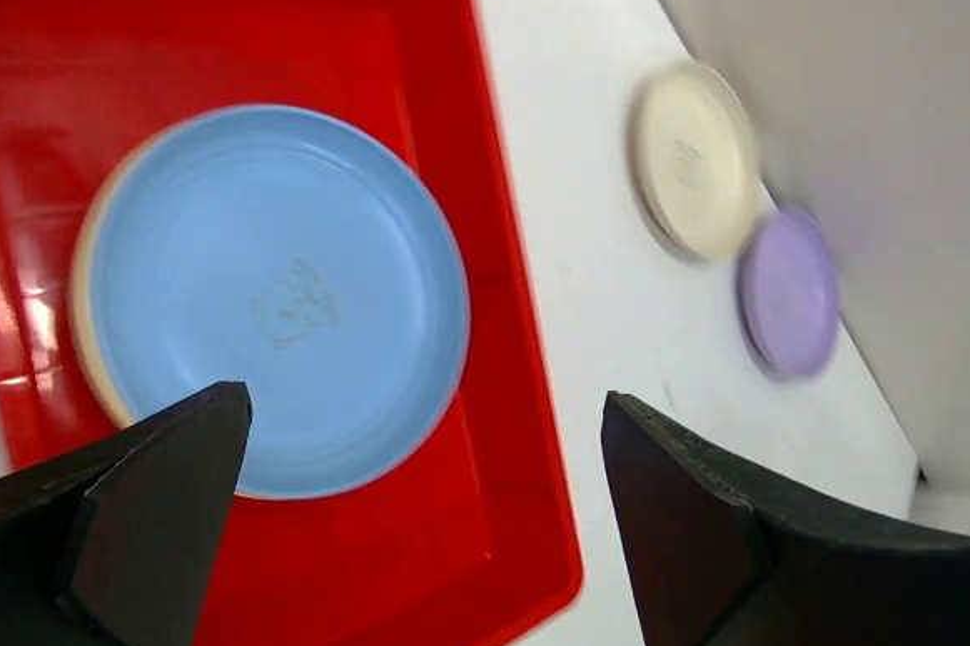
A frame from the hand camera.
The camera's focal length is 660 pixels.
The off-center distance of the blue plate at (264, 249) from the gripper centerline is 89 mm left.
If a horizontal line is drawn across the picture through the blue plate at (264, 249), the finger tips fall below it.
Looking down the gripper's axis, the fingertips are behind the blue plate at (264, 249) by 161 mm.
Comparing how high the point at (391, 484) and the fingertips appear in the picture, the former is lower.
